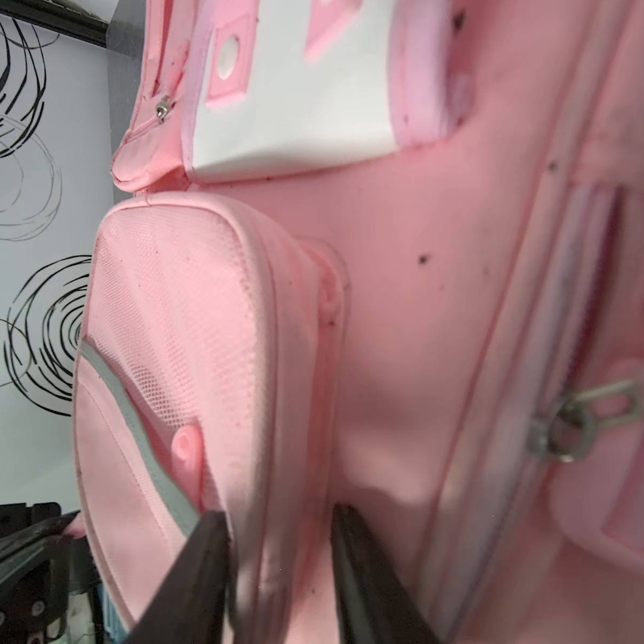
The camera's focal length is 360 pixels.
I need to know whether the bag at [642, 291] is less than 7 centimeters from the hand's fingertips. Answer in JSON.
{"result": false}

